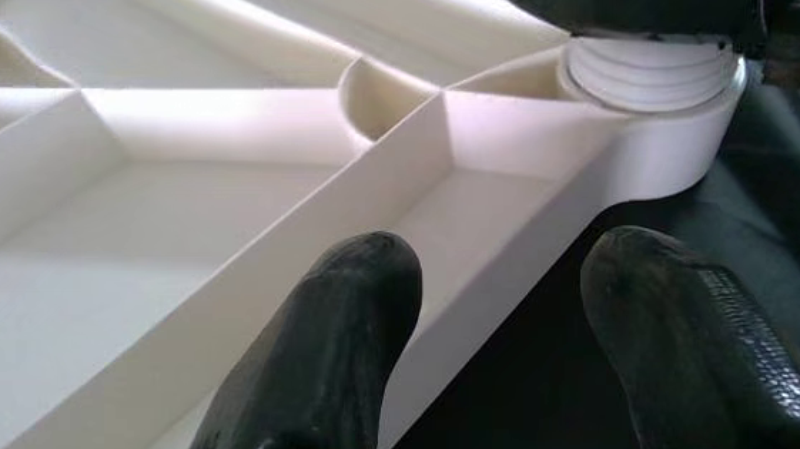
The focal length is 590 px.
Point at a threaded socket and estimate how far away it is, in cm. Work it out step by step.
Position in the image: (653, 76)
Edge pixels: (566, 73), (731, 78)
Size in pixels = √((731 - 566)² + (78 - 73)²) = 165 px
True size ≈ 4.6 cm
Distance = focal length × true size / size in pixels = 590 × 4.6 / 165 = 16.4 cm
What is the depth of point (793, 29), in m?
0.12
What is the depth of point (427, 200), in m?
0.17
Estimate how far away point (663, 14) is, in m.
0.12
